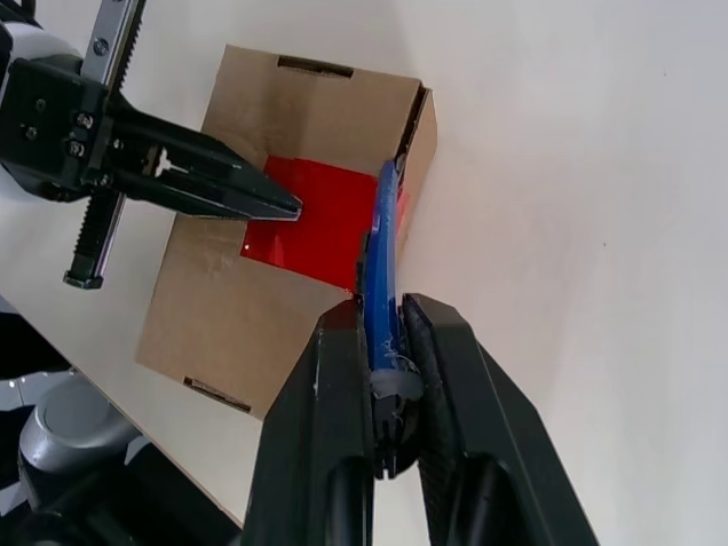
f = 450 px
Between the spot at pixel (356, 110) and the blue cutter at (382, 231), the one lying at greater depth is the spot at pixel (356, 110).
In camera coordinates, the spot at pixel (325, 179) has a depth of 6.9 inches.
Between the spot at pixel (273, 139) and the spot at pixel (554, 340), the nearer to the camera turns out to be the spot at pixel (273, 139).
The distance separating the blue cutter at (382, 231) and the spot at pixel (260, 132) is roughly 4.2 inches.
